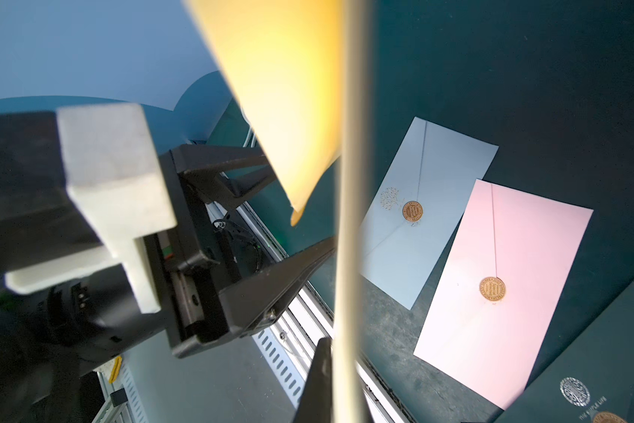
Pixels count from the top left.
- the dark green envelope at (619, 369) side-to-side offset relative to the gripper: right 0.28 meters
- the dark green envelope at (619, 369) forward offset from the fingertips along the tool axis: 0.09 meters
